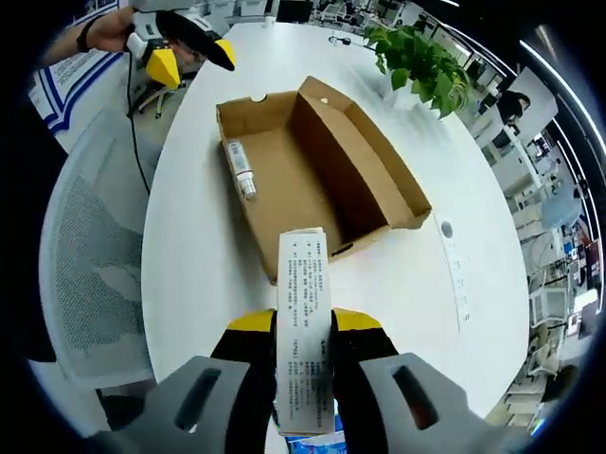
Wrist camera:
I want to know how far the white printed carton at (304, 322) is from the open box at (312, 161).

31.0 centimeters

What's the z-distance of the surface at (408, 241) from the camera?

33.4 centimeters

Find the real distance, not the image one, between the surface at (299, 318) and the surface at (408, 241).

31.3 centimeters

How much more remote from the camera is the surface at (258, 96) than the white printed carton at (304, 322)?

33.1 centimeters

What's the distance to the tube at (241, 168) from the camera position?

29.1 centimeters

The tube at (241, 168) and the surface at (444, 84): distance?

53.9 centimeters

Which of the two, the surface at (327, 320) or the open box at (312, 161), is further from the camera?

the open box at (312, 161)

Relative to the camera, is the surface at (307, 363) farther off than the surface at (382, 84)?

no

